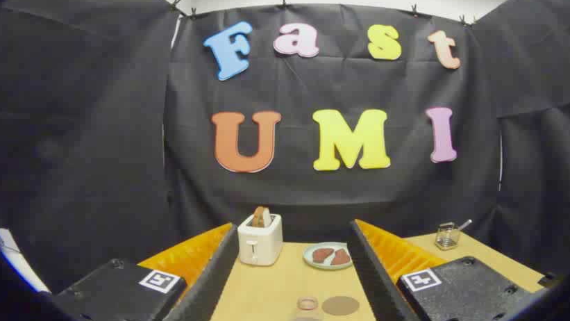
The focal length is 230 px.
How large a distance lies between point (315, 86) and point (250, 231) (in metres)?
0.751

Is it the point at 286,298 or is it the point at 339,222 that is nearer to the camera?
the point at 286,298

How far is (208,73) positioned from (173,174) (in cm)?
59.9

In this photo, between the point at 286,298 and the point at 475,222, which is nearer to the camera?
the point at 286,298

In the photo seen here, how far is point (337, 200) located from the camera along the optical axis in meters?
0.943

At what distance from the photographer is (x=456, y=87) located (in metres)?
0.901

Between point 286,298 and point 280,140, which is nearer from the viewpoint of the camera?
point 286,298

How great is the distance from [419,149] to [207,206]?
3.360 feet

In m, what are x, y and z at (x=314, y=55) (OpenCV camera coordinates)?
(0.143, -0.582, 0.987)

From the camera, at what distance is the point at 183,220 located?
998mm

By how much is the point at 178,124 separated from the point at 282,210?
2.136ft

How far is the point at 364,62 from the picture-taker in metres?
0.964

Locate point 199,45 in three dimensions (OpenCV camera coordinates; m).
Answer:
(-0.482, -0.712, 1.040)

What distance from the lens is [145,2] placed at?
28.44 inches

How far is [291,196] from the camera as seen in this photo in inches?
37.71

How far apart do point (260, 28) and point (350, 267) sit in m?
1.310

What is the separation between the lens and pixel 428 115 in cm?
92.4

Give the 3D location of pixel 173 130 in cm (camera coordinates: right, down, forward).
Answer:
(-52.7, -14.7, 97.2)

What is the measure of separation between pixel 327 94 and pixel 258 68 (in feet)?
1.188

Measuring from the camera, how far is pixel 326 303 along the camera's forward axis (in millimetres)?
477

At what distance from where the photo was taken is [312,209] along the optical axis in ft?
3.109
